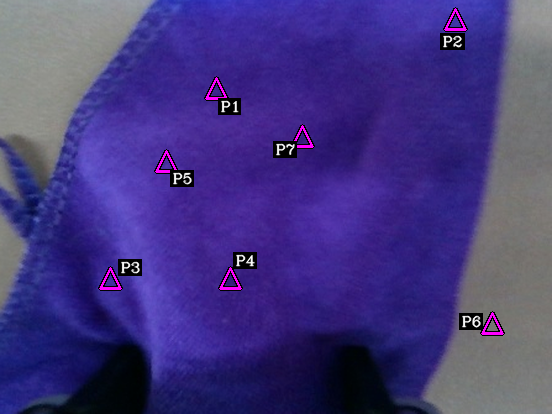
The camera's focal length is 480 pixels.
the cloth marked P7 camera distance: 12 centimetres
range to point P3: 12 centimetres
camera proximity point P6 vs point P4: point P4
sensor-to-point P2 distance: 11 centimetres
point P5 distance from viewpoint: 11 centimetres
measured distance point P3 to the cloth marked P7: 6 centimetres
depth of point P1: 11 centimetres
